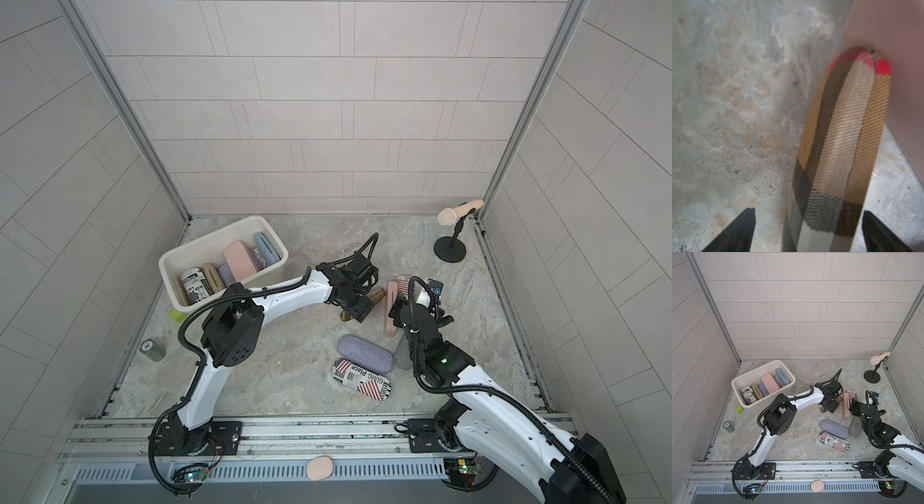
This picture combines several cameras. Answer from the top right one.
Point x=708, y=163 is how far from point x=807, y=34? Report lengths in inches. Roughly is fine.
Just about 5in.
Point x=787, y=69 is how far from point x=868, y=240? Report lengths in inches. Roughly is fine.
Just about 5in.
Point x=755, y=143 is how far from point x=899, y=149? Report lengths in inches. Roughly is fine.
Just about 5in.
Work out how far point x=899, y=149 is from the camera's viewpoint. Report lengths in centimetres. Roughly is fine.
That's 11cm.
